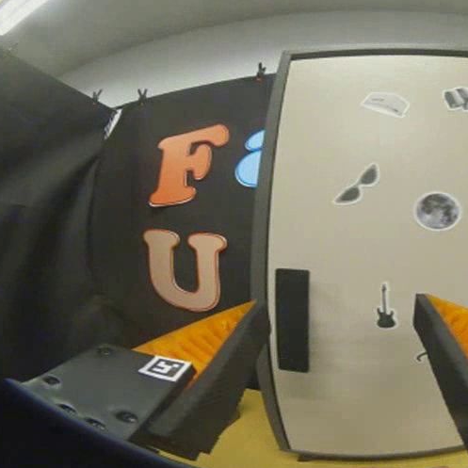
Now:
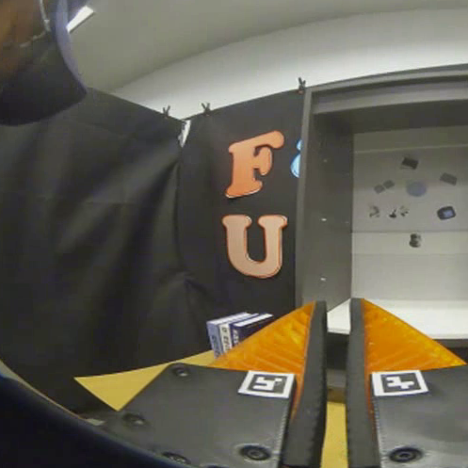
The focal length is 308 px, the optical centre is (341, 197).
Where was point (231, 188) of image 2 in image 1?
[156, 195]
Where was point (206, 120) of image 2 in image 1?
[140, 109]
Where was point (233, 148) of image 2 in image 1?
[164, 144]
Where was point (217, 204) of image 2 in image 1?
[139, 215]
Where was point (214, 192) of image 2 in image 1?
[136, 199]
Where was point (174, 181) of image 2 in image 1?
[96, 178]
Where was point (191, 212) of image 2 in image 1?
[107, 223]
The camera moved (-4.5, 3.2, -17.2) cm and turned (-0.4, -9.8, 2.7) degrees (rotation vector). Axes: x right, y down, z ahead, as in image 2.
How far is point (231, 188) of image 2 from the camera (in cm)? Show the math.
Same point in image 1: (156, 195)
Lens distortion: too large to triangulate
Depth by eye ≈ 123.4 cm
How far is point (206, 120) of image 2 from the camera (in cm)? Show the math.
Same point in image 1: (140, 109)
Lens distortion: too large to triangulate
Depth by eye ≈ 140.0 cm
